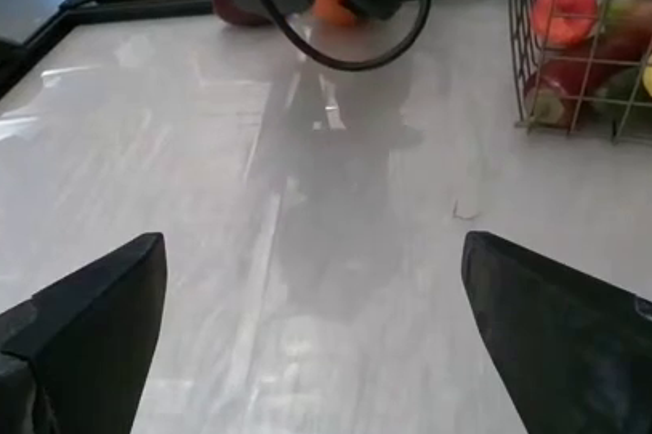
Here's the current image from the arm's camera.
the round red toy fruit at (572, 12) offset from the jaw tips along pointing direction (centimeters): 27.1
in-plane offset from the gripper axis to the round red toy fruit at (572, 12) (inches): right 7.8 and up 1.4
